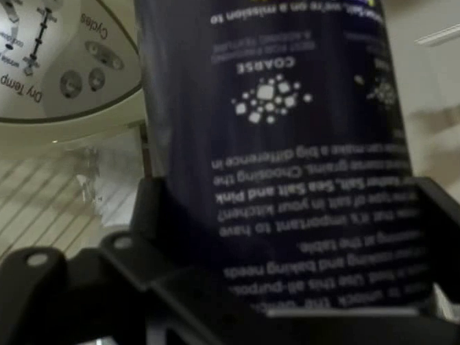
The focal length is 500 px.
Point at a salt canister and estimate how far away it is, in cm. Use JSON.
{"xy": [271, 57], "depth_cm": 13.2}
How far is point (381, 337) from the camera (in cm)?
8.8
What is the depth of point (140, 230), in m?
0.125
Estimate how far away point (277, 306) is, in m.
0.120
